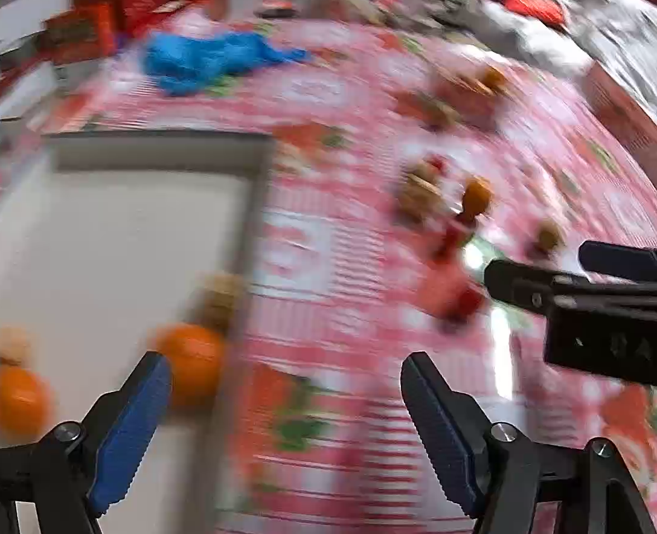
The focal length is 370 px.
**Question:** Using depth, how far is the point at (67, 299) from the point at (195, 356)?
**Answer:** 11 cm

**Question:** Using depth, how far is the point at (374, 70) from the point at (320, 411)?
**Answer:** 44 cm

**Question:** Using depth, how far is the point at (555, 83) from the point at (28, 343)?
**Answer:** 84 cm

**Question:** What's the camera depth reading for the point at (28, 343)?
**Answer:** 16 cm

